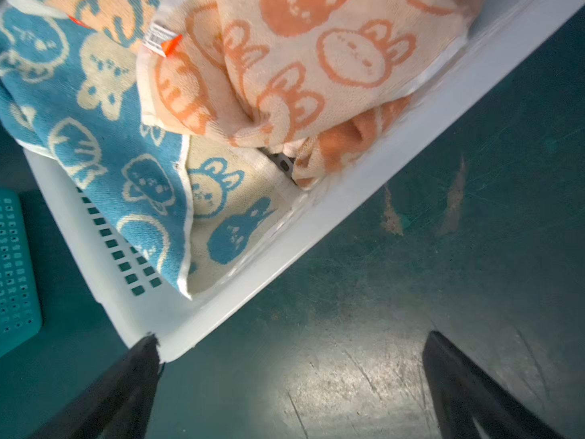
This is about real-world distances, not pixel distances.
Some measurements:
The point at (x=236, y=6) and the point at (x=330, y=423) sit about 31 centimeters from each other.
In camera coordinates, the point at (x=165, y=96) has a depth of 17 centimeters.
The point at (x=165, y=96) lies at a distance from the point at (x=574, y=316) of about 30 centimeters.
